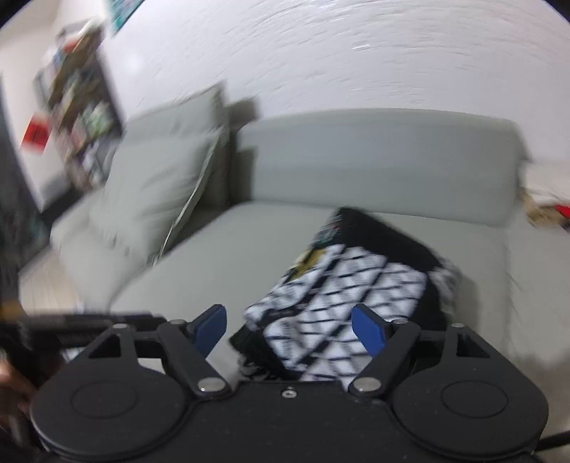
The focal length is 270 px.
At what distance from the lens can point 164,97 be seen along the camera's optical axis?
106.9cm

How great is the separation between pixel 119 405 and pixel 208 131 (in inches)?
35.74

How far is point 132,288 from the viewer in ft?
2.078

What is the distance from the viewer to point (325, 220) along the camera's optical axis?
2.241ft

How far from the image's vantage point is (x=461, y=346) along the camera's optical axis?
0.250ft

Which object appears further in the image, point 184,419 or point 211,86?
point 211,86

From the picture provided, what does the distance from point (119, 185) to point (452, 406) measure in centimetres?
117.0

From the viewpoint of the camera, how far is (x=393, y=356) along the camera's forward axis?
0.069 meters

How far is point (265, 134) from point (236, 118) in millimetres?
260

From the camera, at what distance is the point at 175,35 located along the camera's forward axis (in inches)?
31.64

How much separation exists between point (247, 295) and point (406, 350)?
47.3 cm

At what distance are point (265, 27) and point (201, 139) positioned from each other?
0.449 metres

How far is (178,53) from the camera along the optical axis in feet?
2.830

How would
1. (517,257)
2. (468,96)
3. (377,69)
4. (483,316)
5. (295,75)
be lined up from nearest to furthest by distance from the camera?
(483,316) < (517,257) < (468,96) < (377,69) < (295,75)

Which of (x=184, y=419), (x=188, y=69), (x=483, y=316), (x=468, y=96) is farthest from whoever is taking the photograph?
(x=188, y=69)

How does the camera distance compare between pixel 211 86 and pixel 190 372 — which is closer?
pixel 190 372

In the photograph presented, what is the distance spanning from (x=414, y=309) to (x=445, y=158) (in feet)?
1.466

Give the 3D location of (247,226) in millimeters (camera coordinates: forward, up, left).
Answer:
(752, 65, 127)

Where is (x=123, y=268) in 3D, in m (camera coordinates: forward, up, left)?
(0.711, -0.062, 0.527)

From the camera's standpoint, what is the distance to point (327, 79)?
68.6 centimetres

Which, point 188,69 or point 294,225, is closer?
point 294,225

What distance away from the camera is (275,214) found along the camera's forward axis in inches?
30.22

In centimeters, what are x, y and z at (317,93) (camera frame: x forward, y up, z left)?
(73.2, 49.4, -8.4)
